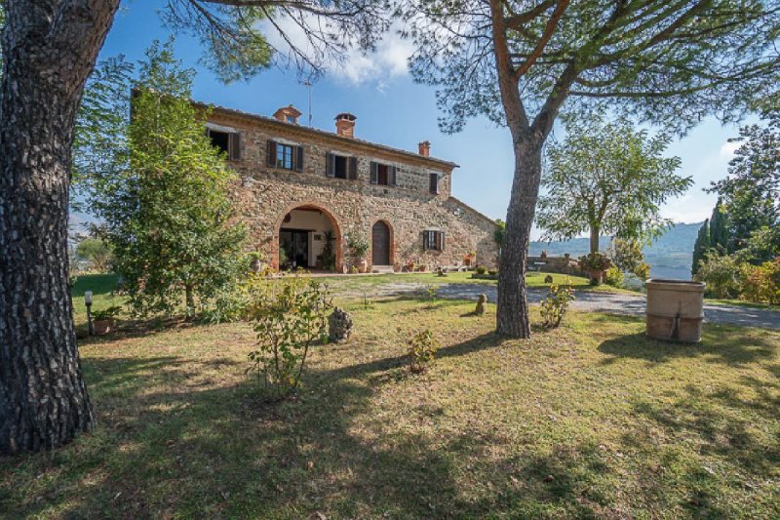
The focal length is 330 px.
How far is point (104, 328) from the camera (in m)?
5.105
